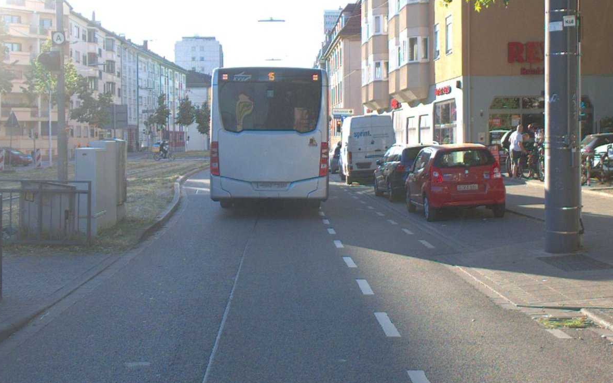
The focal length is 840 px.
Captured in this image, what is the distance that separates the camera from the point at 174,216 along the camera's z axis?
1796 centimetres

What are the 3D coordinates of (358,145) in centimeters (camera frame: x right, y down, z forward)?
(199, -168, 3192)

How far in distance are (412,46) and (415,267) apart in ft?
107

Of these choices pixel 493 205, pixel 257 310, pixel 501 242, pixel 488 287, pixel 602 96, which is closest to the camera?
pixel 257 310

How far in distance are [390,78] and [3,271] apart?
3833 centimetres

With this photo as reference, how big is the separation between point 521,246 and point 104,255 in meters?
5.93

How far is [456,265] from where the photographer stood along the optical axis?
11033 millimetres

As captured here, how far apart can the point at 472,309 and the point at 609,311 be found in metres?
1.23

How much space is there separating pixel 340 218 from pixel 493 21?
19302mm

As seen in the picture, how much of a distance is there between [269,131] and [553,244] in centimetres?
730

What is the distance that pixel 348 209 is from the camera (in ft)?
65.1

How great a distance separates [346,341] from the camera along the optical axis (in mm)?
6681

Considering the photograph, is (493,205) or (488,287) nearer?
(488,287)

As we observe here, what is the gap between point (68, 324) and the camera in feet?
23.6

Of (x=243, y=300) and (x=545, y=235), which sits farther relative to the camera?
(x=545, y=235)

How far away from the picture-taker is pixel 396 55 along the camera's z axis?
4477cm

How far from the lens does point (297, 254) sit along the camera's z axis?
11.9 metres

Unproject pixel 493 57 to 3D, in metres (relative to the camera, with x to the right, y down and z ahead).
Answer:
(7.71, -5.24, 34.33)

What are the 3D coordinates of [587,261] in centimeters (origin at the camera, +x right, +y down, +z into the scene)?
(351, 83, 1055)

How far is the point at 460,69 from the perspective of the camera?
34.7m

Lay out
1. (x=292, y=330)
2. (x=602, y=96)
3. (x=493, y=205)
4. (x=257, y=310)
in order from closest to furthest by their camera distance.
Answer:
(x=292, y=330) → (x=257, y=310) → (x=493, y=205) → (x=602, y=96)

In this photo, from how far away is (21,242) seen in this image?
11.8 m

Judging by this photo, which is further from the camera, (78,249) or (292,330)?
(78,249)
